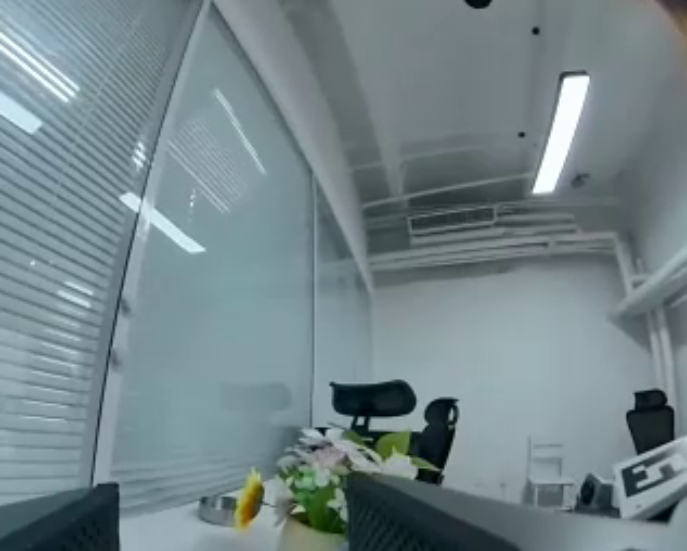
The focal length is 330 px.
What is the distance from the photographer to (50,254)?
0.350m

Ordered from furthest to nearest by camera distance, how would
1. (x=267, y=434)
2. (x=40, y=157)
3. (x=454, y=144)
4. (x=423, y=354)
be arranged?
(x=423, y=354) > (x=454, y=144) > (x=267, y=434) > (x=40, y=157)

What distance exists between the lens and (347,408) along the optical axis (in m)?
1.273

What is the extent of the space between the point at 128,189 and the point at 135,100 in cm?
22.6

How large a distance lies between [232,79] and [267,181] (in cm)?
39.9

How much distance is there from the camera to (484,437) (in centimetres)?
320.9

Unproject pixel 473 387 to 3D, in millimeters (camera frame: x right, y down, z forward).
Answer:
(1403, 1120, 3414)

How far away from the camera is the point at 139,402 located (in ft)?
1.542

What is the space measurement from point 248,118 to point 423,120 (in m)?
2.069

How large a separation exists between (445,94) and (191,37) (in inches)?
88.78

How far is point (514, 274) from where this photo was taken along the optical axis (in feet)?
12.693

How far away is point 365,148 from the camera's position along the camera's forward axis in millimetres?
3154

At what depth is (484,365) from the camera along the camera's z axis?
349.7cm

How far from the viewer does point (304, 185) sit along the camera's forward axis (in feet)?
5.662

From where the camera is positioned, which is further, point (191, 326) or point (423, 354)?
point (423, 354)

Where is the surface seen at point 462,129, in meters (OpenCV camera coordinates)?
(1.077, -1.260, 2.878)

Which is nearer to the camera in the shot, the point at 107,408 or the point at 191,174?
the point at 107,408
